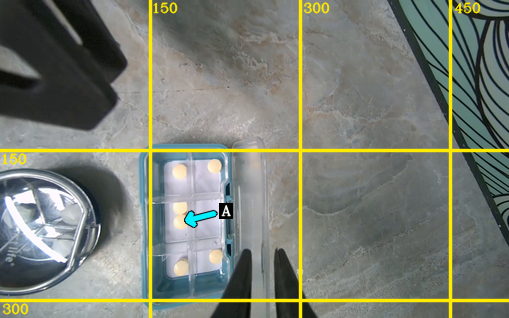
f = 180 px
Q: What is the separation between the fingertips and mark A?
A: 8.0 centimetres in a straight line.
